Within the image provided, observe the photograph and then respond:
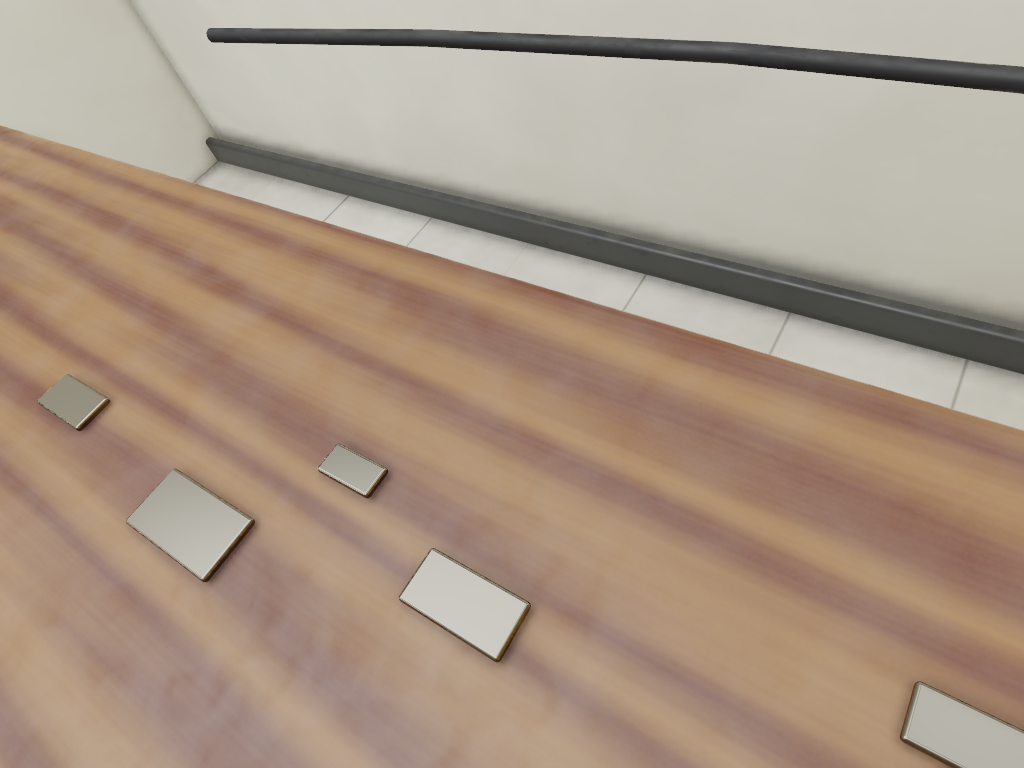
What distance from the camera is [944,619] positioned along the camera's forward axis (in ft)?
0.858

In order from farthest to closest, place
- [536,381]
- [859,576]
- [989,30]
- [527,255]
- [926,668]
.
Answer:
[527,255], [989,30], [536,381], [859,576], [926,668]

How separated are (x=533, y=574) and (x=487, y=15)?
1122mm

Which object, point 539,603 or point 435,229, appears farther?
point 435,229

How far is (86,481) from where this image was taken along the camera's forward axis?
40.7cm

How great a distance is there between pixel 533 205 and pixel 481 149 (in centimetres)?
16.8

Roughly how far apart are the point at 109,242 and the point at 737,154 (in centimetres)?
94.1

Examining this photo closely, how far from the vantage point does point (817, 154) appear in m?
1.016

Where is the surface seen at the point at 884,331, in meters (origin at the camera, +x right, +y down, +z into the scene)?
(0.664, -0.094, 1.152)

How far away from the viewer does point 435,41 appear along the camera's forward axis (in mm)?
630

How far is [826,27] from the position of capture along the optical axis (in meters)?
0.870

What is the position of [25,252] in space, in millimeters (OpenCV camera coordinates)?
(-443, -120, 588)

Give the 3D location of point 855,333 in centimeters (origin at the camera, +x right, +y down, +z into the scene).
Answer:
(63.2, -9.3, 118.9)

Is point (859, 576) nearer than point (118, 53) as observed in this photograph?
Yes

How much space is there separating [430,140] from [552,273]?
1.394 ft

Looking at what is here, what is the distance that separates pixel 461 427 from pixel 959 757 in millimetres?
258

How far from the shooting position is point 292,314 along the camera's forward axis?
0.458m

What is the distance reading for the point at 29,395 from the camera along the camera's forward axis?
18.45 inches

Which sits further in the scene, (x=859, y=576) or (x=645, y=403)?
(x=645, y=403)

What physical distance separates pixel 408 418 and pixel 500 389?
0.057 metres

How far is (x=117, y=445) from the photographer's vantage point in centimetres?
42.0

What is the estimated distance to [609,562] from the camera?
0.305 metres

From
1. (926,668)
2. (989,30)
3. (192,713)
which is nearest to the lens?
(926,668)
